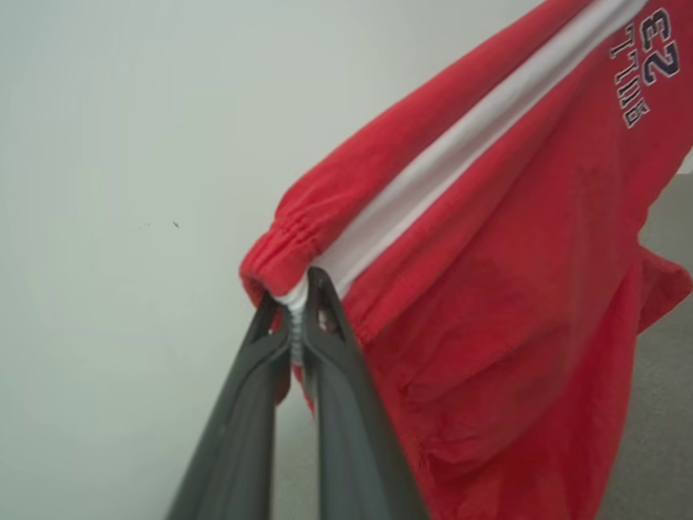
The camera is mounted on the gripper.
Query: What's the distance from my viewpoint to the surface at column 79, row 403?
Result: 415 mm.
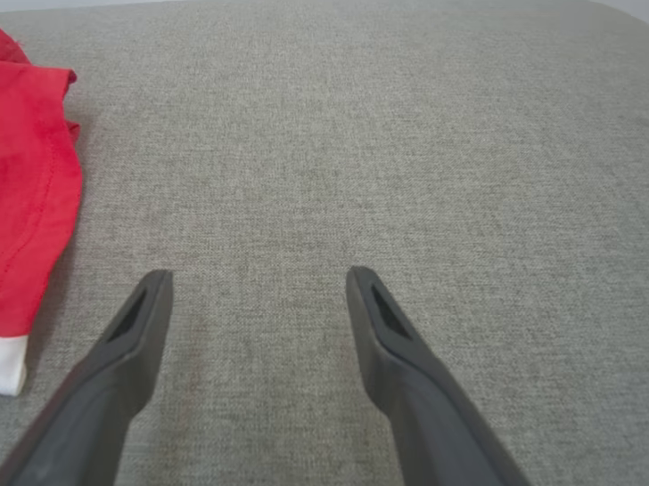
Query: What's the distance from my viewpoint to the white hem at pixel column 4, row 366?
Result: 110 mm.
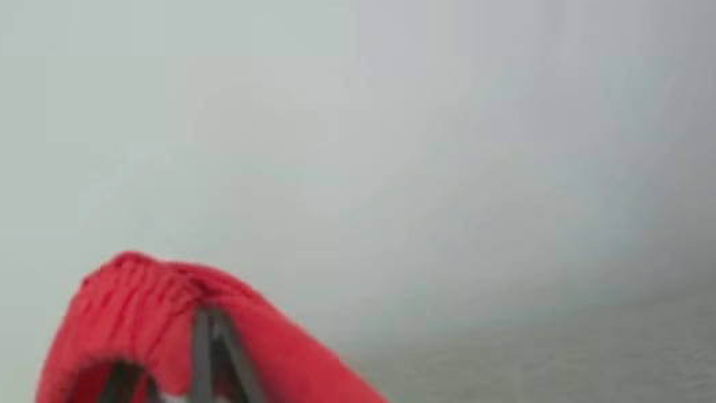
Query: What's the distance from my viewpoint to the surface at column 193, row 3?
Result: 398 mm.
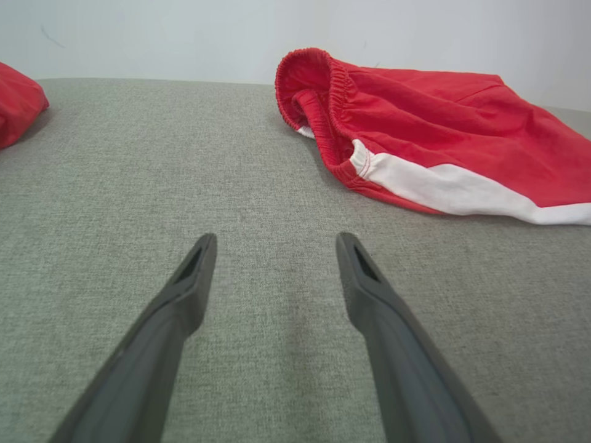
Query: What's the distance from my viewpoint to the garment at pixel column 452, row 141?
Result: 247 mm.
